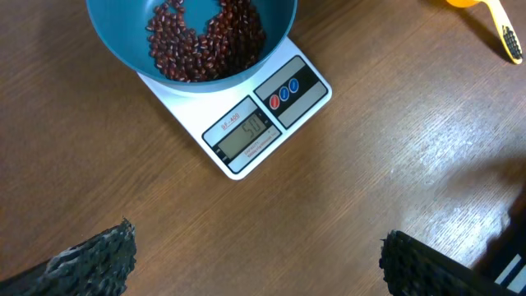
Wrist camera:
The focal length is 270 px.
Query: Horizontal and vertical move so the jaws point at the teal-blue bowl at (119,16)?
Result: Left by 13.2 cm; up by 7.4 cm
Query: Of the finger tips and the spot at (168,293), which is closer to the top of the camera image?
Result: The finger tips
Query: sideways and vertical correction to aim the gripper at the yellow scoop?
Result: Right by 30.3 cm; up by 6.1 cm
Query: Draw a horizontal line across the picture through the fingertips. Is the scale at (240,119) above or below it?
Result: Above
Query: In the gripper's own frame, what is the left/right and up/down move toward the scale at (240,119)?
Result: Left by 2.4 cm; down by 2.6 cm
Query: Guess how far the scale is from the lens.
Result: Roughly 28.6 cm
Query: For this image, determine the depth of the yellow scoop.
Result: Roughly 33.2 cm
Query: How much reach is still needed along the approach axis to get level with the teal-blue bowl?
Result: Roughly 20.0 cm
